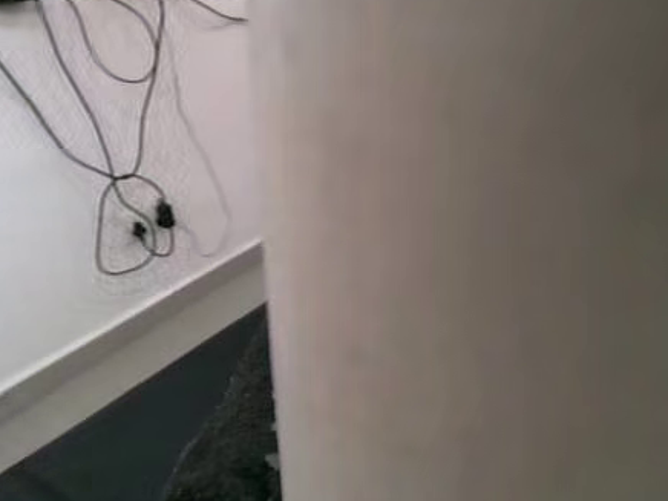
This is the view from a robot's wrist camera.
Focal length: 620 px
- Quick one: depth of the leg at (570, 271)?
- 4.1 cm.
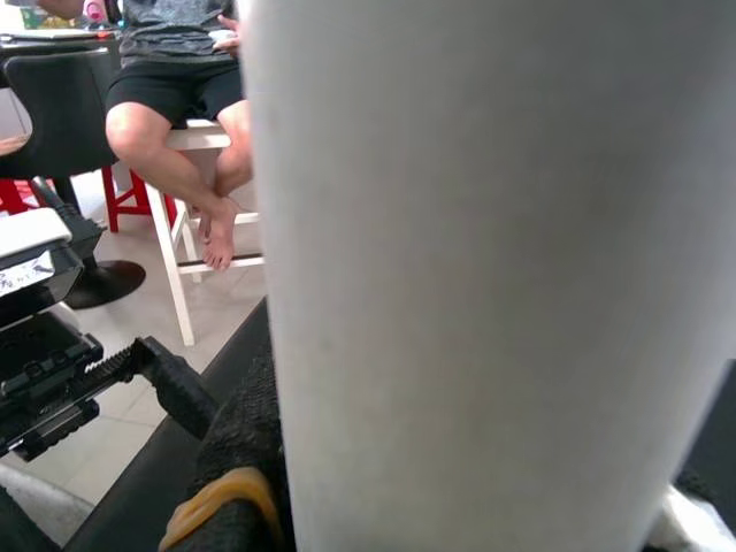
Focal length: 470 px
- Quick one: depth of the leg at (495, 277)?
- 4.6 cm.
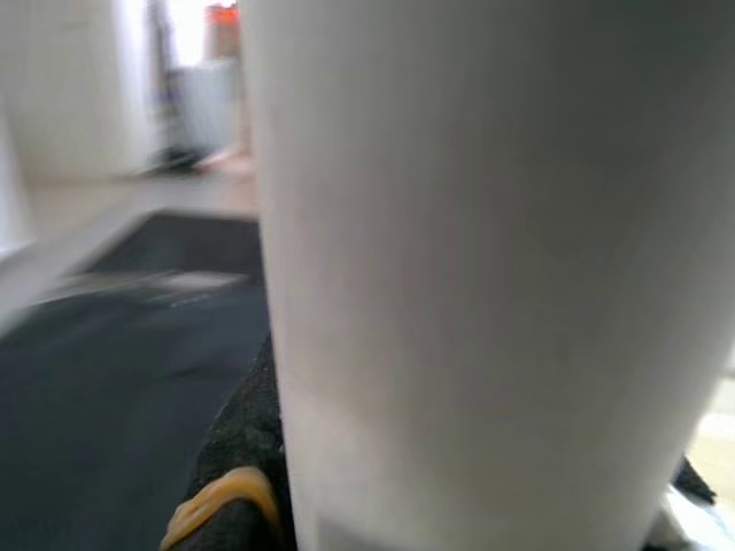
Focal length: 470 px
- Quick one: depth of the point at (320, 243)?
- 5.2 cm.
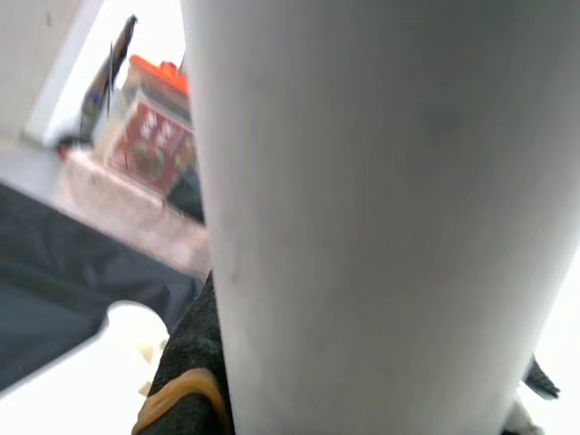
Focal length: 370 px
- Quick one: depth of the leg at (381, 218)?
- 4.4 cm.
